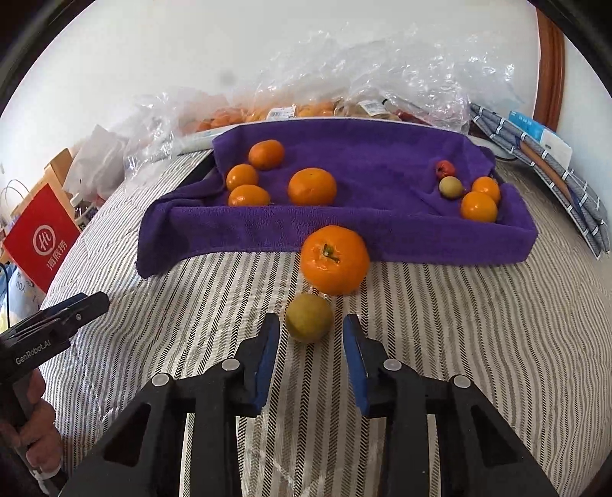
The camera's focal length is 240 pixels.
In the real world, how wide is the small yellow-green fruit, in m?
Answer:
About 0.027 metres.
Which of the two, the purple towel-lined tray or the small yellow-green fruit, is further from the camera?
Answer:
The purple towel-lined tray.
I'm wondering how far the small yellow-green fruit at [309, 316] is from the purple towel-lined tray at [383, 233]. [m]
Answer:
About 0.072 metres.
